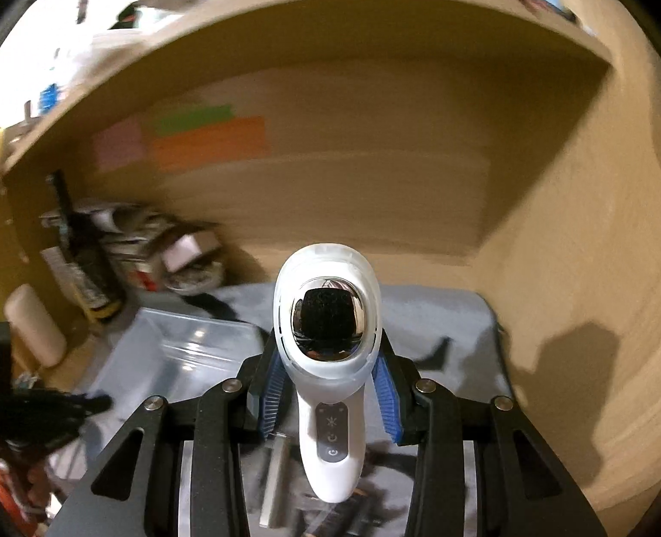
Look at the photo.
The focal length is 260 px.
Question: How do point x=316, y=323 and point x=533, y=381 compare, which is closer to the camera?
Answer: point x=316, y=323

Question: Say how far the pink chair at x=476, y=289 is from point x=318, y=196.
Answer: I can't answer that: there isn't a pink chair in the photo.

